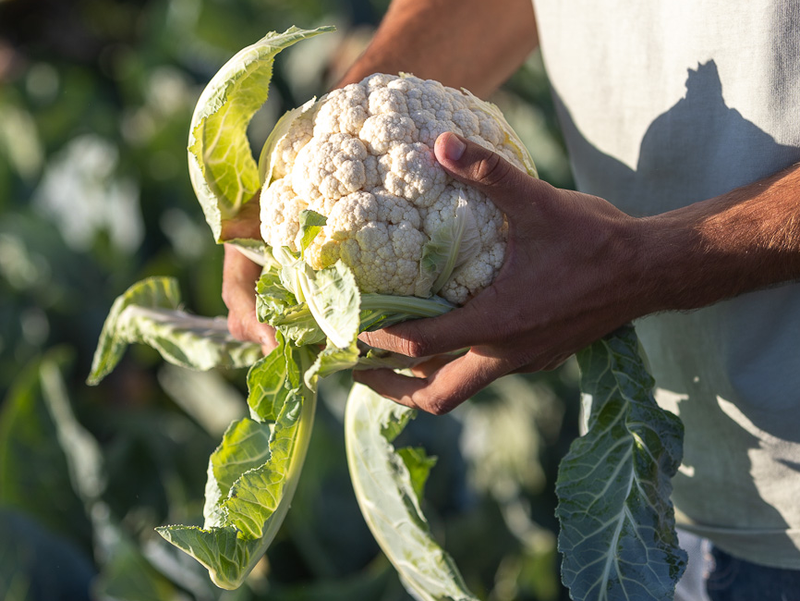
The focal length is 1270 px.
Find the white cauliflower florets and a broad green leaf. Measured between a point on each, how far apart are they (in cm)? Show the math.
White cauliflower florets: pixel (387, 184), depth ≈ 74.3 cm
Broad green leaf: pixel (251, 473), depth ≈ 75.5 cm
Difference across the image ≈ 19.0 cm
Depth difference = 75.5 - 74.3 = 1.2 cm
Distance = √(difference across the image² + depth difference²) = √(19.0² + 1.2²) = 19.0 cm
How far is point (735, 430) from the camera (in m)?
0.817
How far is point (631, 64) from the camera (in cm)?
80.0
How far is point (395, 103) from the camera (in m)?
0.756
